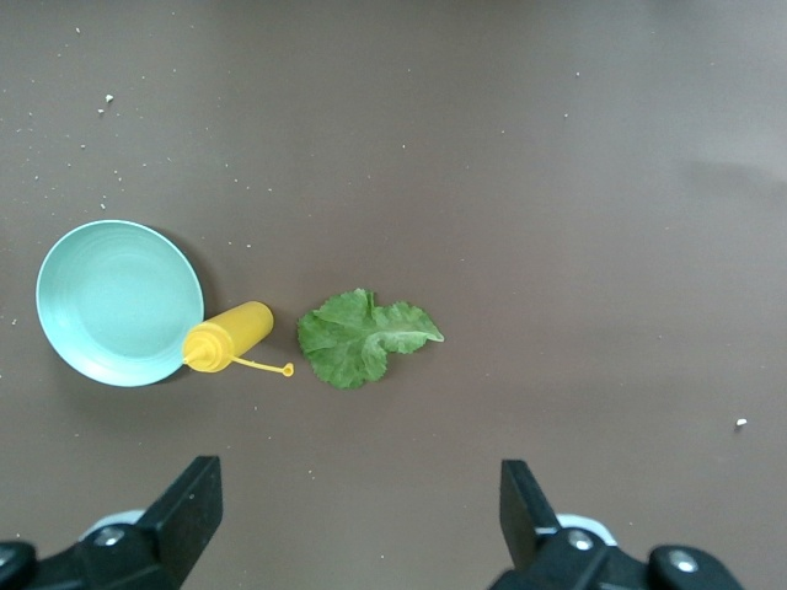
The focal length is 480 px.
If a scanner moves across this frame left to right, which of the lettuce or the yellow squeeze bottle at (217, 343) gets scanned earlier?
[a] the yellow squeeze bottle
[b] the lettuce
a
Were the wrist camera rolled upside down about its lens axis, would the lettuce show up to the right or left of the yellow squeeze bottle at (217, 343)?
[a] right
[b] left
b
